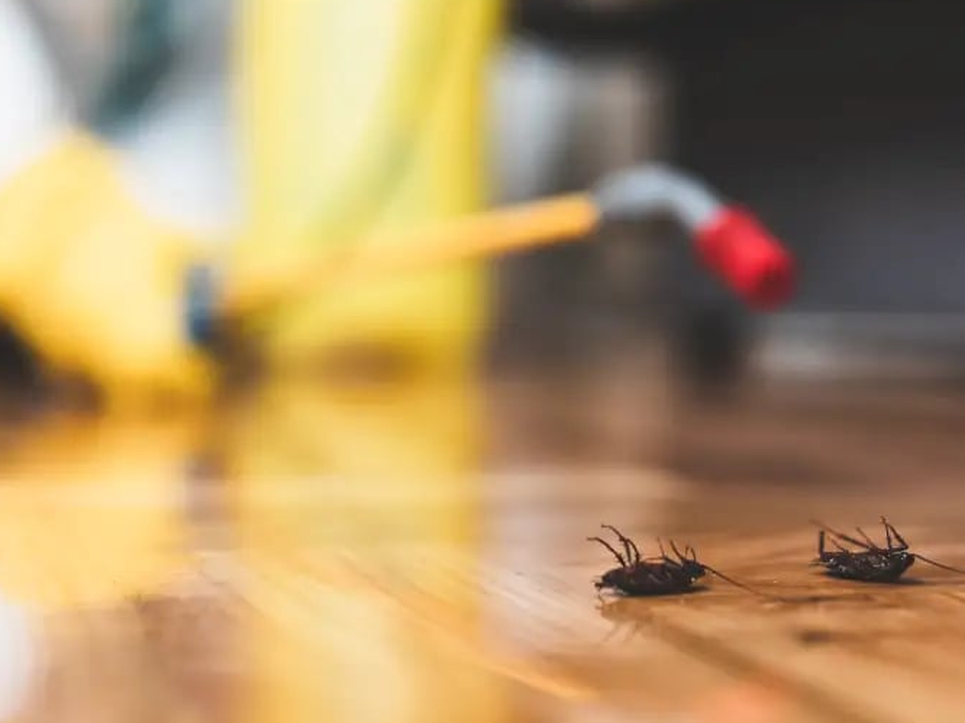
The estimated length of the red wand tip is 6 cm.
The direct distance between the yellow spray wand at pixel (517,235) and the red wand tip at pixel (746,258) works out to 21 cm.
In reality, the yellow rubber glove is 11 cm wide.
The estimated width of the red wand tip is 3 cm.
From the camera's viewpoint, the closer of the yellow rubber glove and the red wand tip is the red wand tip.
